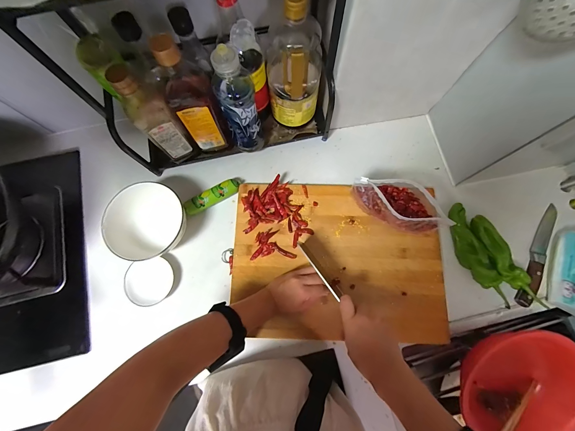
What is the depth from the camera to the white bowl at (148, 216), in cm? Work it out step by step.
Opposite edges: (101, 221), (185, 221)
Physical span across the view ≈ 17.2 cm
Apparent span = 185 − 101 = 84 px
Focal length ≈ 260 px
Depth = focal length × physical span / apparent span = 260 × 17.2 / 84 = 53.2 cm
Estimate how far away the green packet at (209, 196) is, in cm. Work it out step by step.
Opposite edges: (185, 210), (241, 181)
Physical span across the view ≈ 13.7 cm
Apparent span = √((241 − 185)² + (210 − 181)²) = 63 px
Depth = focal length × physical span / apparent span = 260 × 13.7 / 63 = 56.5 cm
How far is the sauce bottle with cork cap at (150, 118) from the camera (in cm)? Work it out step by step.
Opposite edges: (113, 64), (183, 160)
Physical span across the view ≈ 21.0 cm
Apparent span = √((183 − 113)² + (160 − 64)²) = 119 px
Depth = focal length × physical span / apparent span = 260 × 21.0 / 119 = 45.9 cm
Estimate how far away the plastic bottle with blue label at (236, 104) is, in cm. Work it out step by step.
Opposite edges: (216, 46), (258, 150)
Physical span across the view ≈ 20.9 cm
Apparent span = √((258 − 216)² + (150 − 46)²) = 112 px
Depth = focal length × physical span / apparent span = 260 × 20.9 / 112 = 48.5 cm
